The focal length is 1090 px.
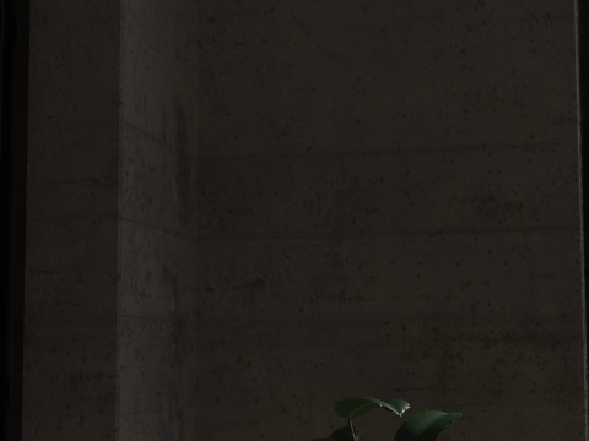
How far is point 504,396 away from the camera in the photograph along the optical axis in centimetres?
244

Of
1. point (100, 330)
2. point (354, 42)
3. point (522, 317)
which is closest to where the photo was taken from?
point (100, 330)

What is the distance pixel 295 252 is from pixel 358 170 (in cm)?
25

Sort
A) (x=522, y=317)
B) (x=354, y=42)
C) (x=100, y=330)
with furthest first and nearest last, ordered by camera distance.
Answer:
(x=354, y=42), (x=522, y=317), (x=100, y=330)

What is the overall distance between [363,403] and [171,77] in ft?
3.32

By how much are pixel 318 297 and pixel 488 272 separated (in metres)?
0.41

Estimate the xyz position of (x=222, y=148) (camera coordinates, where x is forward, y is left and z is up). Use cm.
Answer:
(269, 17, 17)

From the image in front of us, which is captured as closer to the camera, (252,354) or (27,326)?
(27,326)

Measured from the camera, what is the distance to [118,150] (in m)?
2.28

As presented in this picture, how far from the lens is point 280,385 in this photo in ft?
8.46

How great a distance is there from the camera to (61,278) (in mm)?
2272

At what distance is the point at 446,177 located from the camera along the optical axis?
2539mm

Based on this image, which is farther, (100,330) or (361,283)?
(361,283)

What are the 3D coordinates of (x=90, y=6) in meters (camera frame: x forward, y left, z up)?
(2.33, 0.42, 0.44)

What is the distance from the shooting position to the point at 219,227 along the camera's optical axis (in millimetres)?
2664

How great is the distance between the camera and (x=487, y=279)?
2.48m

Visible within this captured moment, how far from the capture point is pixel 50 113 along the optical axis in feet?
7.63

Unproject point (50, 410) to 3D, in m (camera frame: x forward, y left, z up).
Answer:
(2.24, 0.49, -0.39)

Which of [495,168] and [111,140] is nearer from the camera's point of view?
[111,140]

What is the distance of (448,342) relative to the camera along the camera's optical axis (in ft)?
8.17

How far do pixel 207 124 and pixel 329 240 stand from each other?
1.39 ft

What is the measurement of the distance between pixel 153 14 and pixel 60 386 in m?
0.85

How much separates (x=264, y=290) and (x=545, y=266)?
0.67 metres
